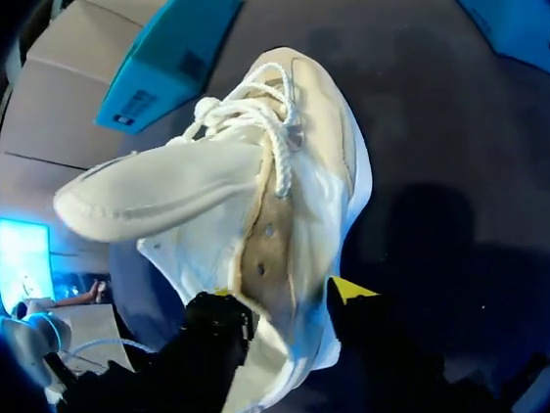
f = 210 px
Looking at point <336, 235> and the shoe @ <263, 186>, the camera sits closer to the shoe @ <263, 186>.
